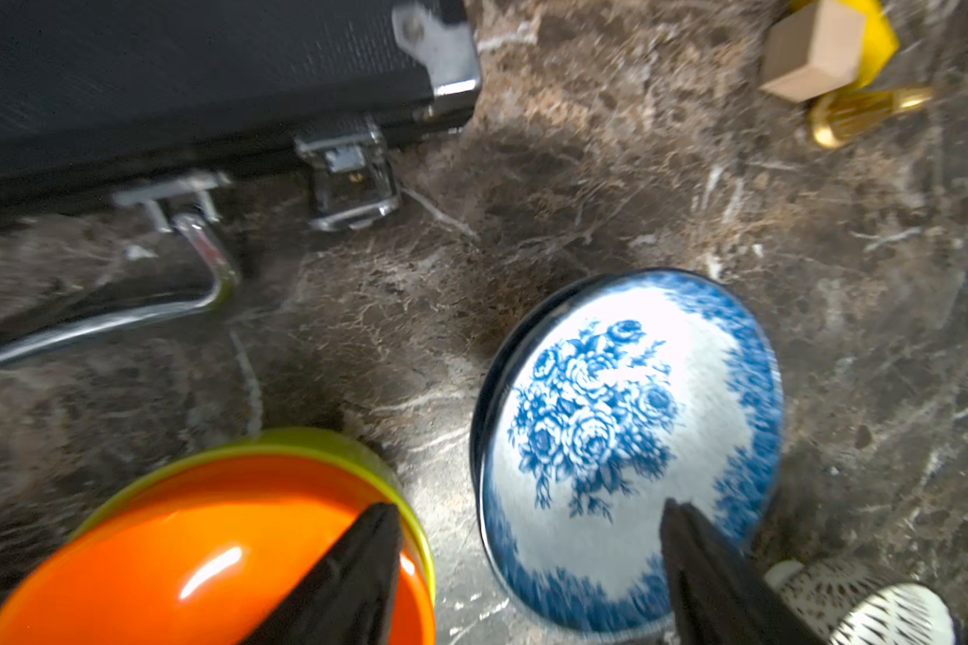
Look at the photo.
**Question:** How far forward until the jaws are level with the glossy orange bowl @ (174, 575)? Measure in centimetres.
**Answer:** Approximately 1.4 centimetres.

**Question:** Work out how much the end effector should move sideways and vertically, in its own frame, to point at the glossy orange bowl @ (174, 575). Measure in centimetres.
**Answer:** Left 11.7 centimetres, down 4.6 centimetres.

